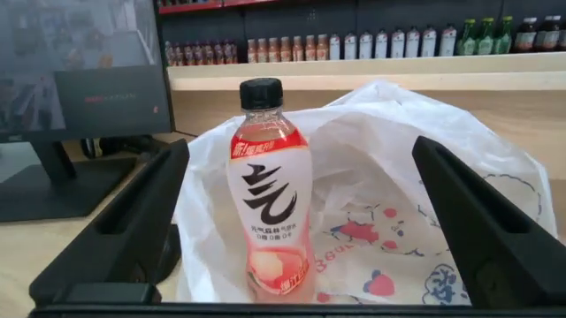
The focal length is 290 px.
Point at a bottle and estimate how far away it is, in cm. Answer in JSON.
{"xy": [270, 163], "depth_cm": 19.9}
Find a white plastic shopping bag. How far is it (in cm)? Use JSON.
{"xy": [384, 264], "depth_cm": 31.1}
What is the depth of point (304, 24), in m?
1.813
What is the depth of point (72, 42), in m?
0.421
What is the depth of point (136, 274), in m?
0.076
